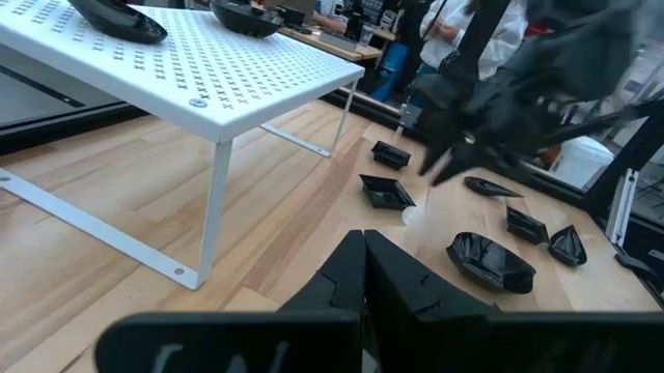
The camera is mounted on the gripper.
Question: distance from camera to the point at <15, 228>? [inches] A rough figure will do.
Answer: 10

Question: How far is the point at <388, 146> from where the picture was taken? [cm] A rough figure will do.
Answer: 59

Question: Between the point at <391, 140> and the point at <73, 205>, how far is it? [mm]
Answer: 537

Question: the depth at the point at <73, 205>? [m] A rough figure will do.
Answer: 0.29

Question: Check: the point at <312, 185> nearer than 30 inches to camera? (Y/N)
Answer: Y

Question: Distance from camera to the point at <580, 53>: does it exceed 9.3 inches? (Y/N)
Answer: Y

